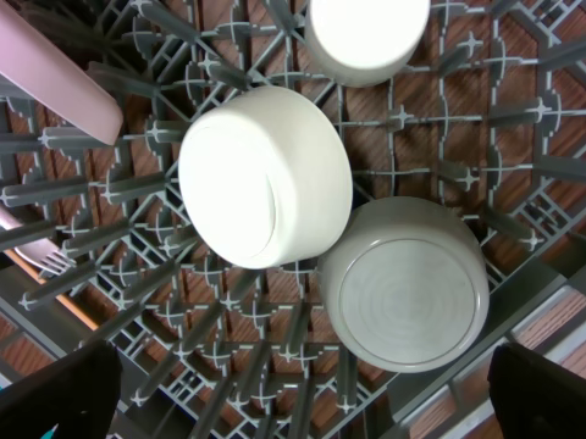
(1) What's the distance to the cup near (368, 29) from the camera position?
A) 151 cm
B) 19 cm
C) 38 cm
D) 76 cm
Solution: B
(2) What's the distance to the point at (431, 23) from the camera position?
A) 28 cm
B) 11 cm
C) 46 cm
D) 18 cm
Solution: A
(3) What's the distance to the point at (272, 261) from the camera position?
A) 35 cm
B) 24 cm
C) 52 cm
Solution: B
(4) What's the distance to the point at (221, 134) from the camera position?
A) 11 cm
B) 22 cm
C) 31 cm
D) 16 cm
Solution: B
(5) What's the distance to the point at (183, 264) from the camera position?
A) 34 cm
B) 73 cm
C) 50 cm
Solution: A
